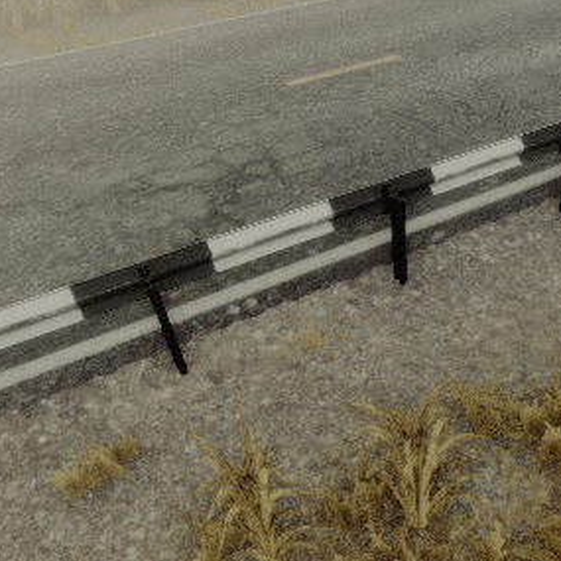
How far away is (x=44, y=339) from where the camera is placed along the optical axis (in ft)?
18.2

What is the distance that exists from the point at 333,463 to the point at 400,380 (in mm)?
880

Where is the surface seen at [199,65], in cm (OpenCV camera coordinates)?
(-107, -311, 976)

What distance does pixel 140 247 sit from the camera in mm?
6330

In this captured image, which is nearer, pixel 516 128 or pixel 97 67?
pixel 516 128

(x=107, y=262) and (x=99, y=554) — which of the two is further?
(x=107, y=262)

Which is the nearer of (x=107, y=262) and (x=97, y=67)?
(x=107, y=262)

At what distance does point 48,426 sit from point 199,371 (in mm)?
1126

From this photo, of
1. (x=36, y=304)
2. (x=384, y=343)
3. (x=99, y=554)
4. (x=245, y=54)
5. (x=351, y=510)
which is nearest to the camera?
(x=351, y=510)

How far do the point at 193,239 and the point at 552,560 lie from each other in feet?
14.3

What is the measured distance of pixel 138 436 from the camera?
4.81 metres

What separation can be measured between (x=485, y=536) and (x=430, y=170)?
312cm

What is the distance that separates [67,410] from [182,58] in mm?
6687

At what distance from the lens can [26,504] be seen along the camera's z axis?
452 centimetres

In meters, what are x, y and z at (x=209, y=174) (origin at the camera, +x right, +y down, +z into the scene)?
(-0.69, -1.14, 7.20)

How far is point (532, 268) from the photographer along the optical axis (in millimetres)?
5546

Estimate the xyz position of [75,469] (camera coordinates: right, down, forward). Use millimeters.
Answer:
(-1286, 1249, 4411)

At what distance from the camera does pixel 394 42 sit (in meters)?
9.69

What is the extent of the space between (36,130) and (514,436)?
693 centimetres

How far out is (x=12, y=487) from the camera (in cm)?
465

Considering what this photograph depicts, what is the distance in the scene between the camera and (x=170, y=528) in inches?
164

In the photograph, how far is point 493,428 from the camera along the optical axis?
411 cm

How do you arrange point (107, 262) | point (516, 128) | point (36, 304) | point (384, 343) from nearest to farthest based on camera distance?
point (36, 304) → point (384, 343) → point (107, 262) → point (516, 128)
